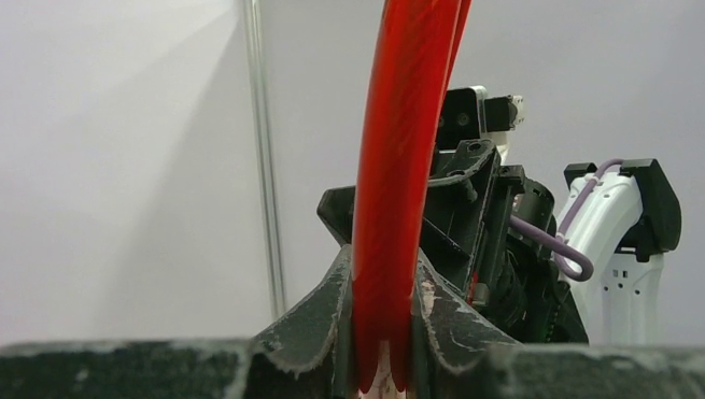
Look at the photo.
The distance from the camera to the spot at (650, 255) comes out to 47 centimeters.
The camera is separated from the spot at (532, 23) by 83 centimeters.
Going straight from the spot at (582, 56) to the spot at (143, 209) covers 84 centimeters.
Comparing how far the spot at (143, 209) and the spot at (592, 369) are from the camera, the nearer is the spot at (592, 369).
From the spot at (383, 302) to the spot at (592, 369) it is 6 centimeters.
